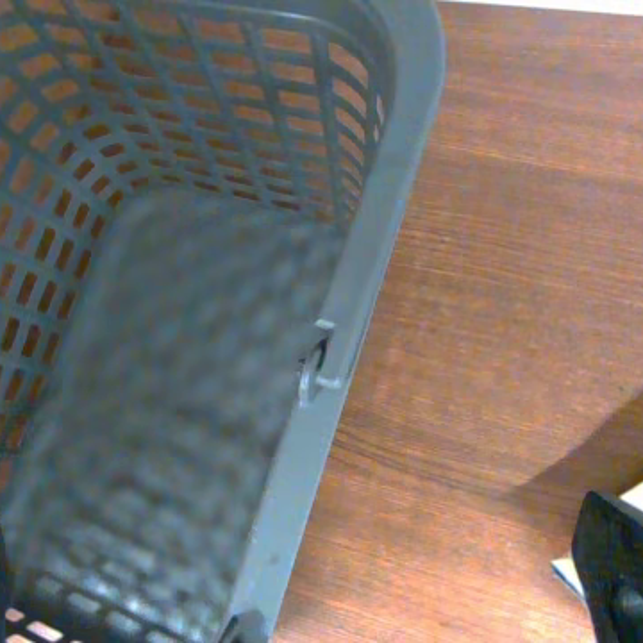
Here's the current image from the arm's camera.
Query: How far ahead along the tool axis is the basket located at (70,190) from the TCP in centimeters?
Result: About 38.3 centimetres
Query: Does the basket lie left or right of the jaws?
Result: Left
